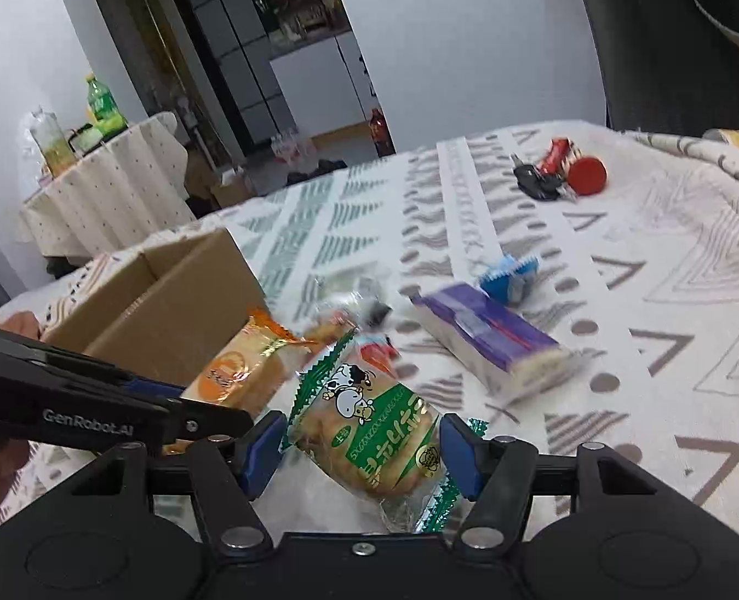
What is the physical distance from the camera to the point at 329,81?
249.0cm

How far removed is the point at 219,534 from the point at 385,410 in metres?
0.092

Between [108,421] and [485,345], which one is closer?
[108,421]

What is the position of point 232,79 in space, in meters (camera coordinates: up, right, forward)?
(1.896, -1.150, 2.978)

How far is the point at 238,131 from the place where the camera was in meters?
3.295

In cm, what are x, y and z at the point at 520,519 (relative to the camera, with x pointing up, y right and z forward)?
(-3.7, 2.6, 5.9)

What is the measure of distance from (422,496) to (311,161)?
263.9cm

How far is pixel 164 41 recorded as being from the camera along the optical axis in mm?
2646

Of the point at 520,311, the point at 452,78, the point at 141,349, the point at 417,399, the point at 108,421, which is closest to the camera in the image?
the point at 108,421

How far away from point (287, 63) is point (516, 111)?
1755 mm

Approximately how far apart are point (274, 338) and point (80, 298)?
775mm

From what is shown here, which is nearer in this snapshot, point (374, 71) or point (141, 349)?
point (141, 349)

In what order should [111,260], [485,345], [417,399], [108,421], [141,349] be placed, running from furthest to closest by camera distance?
[111,260]
[141,349]
[485,345]
[417,399]
[108,421]

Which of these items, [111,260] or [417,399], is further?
[111,260]

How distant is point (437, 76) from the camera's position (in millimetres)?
1348

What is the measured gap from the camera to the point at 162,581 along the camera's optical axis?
1.57 inches

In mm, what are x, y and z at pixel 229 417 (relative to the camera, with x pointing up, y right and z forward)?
(-52, -62, 168)

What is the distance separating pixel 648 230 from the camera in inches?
11.17

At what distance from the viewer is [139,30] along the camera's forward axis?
8.249ft

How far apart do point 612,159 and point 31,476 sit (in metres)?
0.721

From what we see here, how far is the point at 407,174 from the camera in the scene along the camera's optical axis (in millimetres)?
553

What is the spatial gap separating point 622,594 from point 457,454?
0.071 metres

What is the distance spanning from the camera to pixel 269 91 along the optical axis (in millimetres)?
3043
